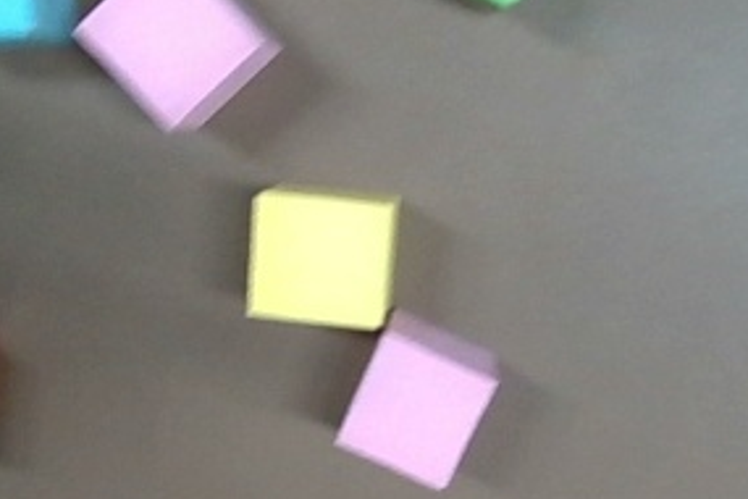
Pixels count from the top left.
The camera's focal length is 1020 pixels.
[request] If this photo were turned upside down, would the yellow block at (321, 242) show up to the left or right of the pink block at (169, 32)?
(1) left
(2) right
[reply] 1
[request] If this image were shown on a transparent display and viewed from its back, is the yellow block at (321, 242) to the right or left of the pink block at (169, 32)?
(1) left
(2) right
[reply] 1
